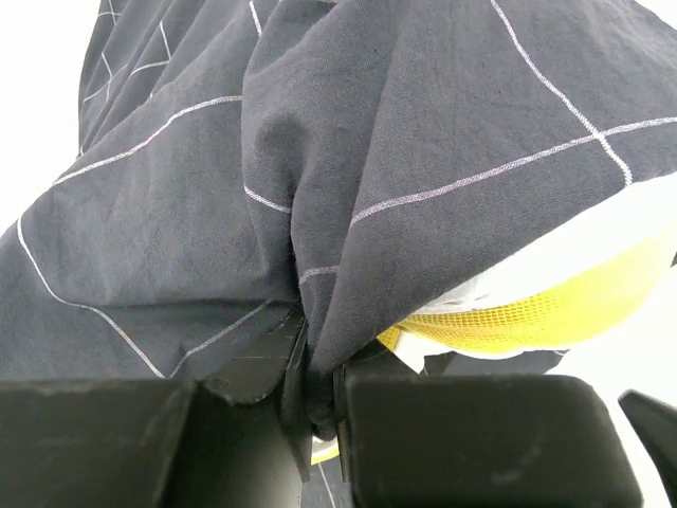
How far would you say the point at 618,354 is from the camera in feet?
0.91

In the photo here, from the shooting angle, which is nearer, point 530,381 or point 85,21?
point 530,381

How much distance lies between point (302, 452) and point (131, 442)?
0.06 m

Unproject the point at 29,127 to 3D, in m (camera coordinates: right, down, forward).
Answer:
(-0.369, -0.154, 0.492)

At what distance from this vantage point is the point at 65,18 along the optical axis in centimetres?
49.8

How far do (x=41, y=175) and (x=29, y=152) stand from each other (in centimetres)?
2.9

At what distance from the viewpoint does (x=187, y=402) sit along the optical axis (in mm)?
35

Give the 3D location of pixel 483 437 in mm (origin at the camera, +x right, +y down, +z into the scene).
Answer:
(11, 14, 31)

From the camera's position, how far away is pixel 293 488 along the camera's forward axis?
0.08 metres

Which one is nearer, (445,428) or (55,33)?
(445,428)

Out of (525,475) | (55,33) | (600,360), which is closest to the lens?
(525,475)

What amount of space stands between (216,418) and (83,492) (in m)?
0.01

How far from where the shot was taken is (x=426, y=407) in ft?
0.11

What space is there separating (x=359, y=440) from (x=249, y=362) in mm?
60

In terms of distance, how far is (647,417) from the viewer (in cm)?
15.1

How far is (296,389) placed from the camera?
0.265 ft

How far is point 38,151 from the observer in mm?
506
